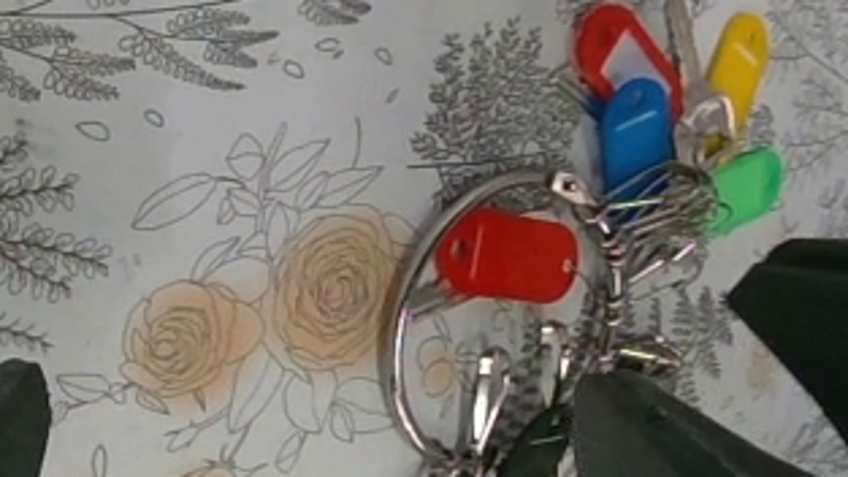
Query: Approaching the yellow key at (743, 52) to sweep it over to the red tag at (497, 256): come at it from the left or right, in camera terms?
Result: right
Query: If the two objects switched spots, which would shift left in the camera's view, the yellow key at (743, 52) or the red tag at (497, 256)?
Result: the yellow key
